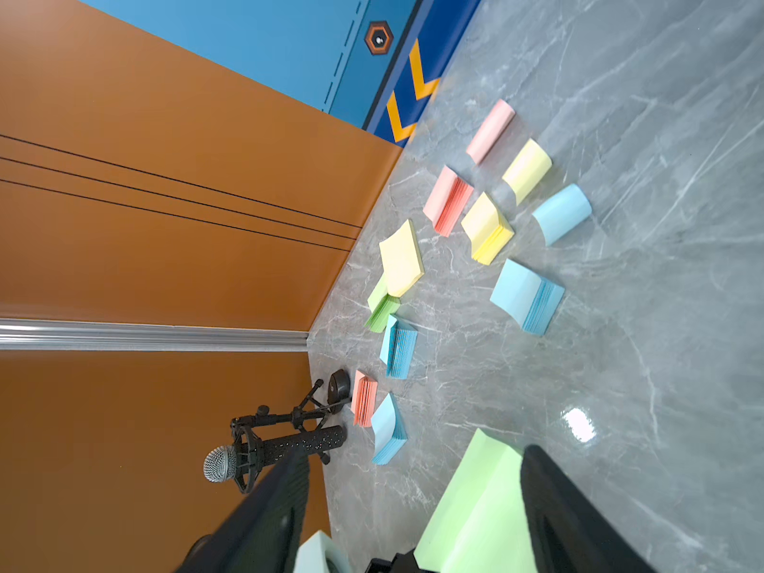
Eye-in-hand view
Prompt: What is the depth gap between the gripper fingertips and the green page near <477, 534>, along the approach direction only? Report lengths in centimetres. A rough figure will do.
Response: The approach depth from the fingertips to the green page near <477, 534> is about 4 cm.

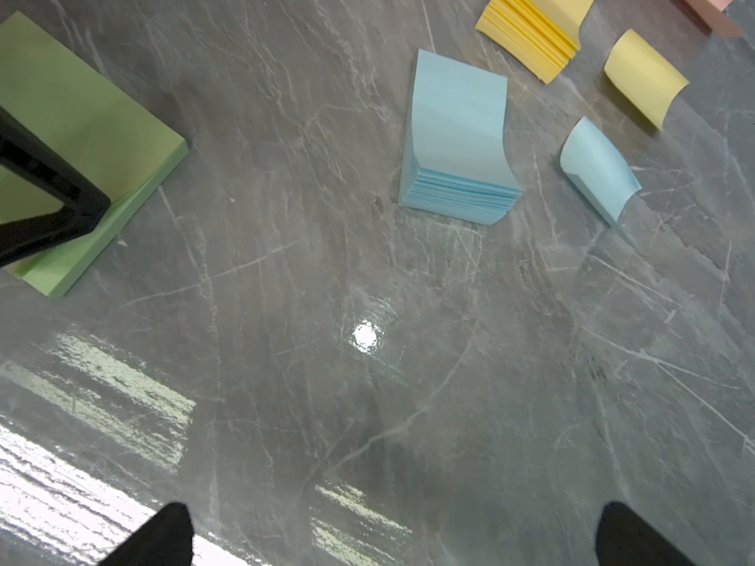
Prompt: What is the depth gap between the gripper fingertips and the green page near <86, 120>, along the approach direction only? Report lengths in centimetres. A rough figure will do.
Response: The approach depth from the fingertips to the green page near <86, 120> is about 11 cm.

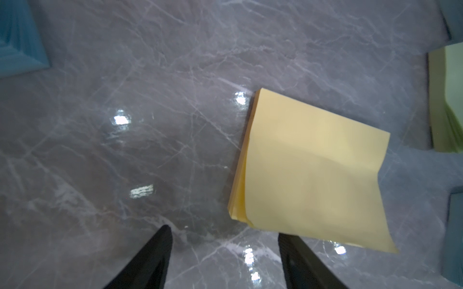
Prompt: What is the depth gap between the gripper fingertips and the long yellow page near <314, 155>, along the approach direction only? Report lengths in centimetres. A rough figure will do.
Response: The approach depth from the fingertips to the long yellow page near <314, 155> is about 3 cm.

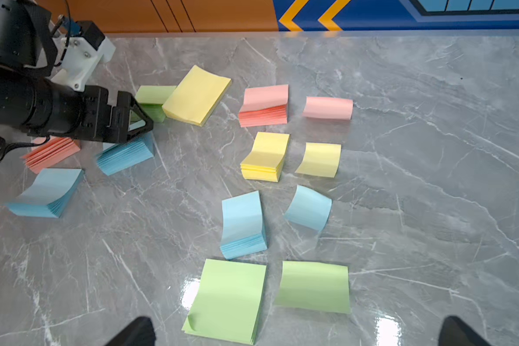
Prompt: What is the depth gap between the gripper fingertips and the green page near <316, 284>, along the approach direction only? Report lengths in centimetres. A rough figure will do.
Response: The approach depth from the fingertips to the green page near <316, 284> is about 18 cm.

